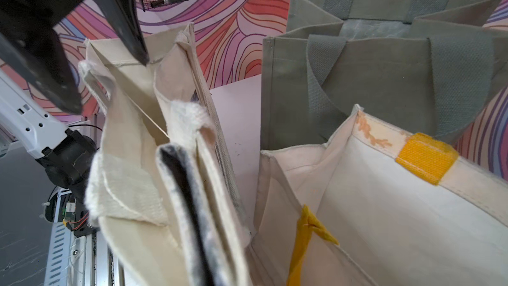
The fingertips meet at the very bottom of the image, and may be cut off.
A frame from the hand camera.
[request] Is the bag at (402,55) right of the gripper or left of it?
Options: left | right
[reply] right
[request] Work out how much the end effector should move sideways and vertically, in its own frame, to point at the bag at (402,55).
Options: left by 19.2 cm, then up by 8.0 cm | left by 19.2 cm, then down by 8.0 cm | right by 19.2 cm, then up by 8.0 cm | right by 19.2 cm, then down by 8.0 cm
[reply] right by 19.2 cm, then up by 8.0 cm
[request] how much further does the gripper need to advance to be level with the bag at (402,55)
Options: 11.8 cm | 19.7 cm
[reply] 19.7 cm
